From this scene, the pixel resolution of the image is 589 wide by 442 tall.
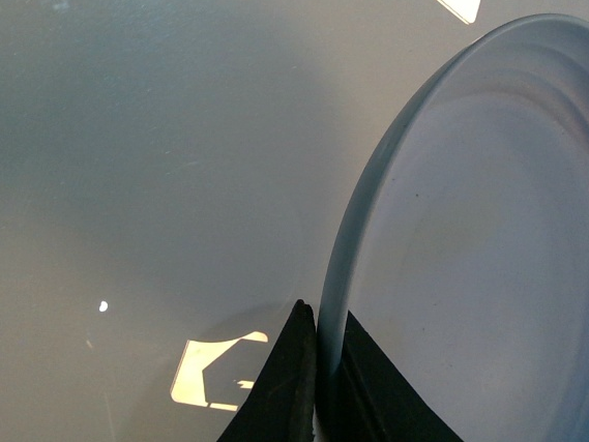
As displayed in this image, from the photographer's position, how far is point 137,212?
220 millimetres

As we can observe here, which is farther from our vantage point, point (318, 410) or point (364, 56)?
point (364, 56)

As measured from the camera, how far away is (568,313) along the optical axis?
0.184 m

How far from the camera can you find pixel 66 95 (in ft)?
0.672

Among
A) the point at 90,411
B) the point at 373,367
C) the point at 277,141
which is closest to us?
the point at 373,367

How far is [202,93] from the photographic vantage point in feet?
0.785

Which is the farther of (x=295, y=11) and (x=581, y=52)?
(x=295, y=11)

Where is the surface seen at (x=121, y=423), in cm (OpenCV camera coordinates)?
(-9.2, 10.8, 21.4)

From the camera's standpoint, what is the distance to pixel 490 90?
0.142 m

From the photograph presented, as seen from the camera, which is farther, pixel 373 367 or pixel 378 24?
pixel 378 24

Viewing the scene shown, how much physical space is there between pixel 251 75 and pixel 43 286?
166 mm

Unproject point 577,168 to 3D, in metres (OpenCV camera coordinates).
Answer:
(0.119, -0.022, 0.177)

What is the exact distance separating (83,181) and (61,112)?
0.118ft

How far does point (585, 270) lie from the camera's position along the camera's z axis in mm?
188

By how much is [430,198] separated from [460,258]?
2.5 centimetres

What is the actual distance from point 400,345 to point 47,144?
0.188 metres

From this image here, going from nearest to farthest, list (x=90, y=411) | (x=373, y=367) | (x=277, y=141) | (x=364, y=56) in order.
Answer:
(x=373, y=367), (x=90, y=411), (x=277, y=141), (x=364, y=56)

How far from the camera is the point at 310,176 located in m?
0.273

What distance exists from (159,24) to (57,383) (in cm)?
19.8

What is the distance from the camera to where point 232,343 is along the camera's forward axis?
0.246 m

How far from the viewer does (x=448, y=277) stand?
0.138 m

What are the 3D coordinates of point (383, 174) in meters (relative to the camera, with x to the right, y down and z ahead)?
(0.019, -0.010, 0.090)

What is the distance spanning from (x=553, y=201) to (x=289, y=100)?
0.527 feet
